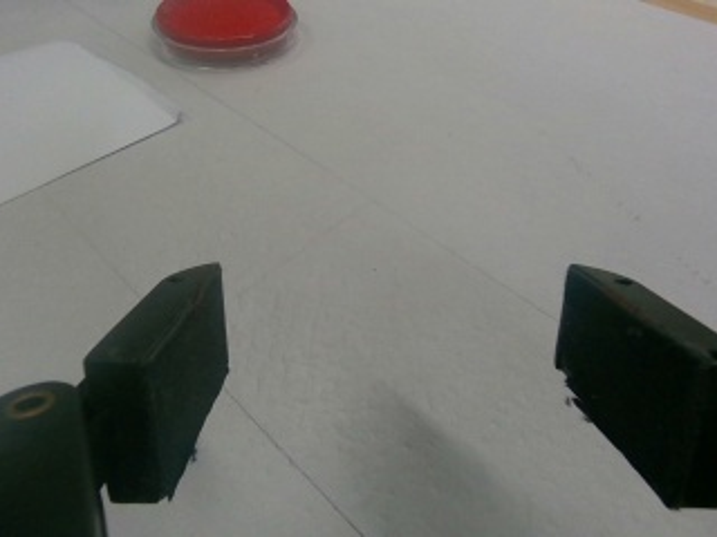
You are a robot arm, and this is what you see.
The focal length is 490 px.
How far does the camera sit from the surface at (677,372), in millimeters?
68 mm
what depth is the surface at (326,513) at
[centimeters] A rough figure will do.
12 cm
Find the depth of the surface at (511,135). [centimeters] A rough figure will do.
23 cm
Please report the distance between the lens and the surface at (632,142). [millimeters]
232 mm
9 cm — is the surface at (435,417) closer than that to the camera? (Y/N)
N
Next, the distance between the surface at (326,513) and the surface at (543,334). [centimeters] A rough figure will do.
9 cm
